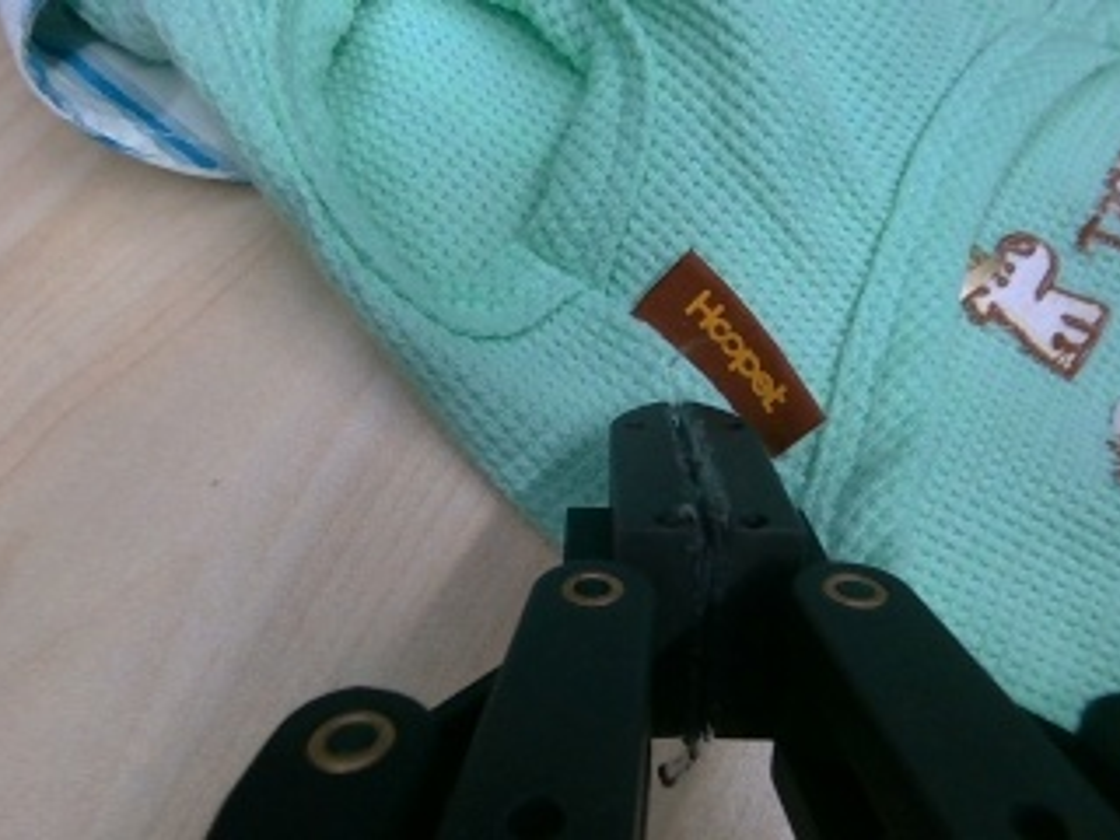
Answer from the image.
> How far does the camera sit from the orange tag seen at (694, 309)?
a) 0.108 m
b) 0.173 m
a
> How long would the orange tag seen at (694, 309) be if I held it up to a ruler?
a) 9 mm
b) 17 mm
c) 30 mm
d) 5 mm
c
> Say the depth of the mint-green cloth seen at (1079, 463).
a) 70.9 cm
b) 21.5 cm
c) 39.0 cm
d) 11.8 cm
d
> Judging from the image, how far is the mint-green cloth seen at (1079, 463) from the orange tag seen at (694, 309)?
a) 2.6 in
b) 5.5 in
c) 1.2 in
a
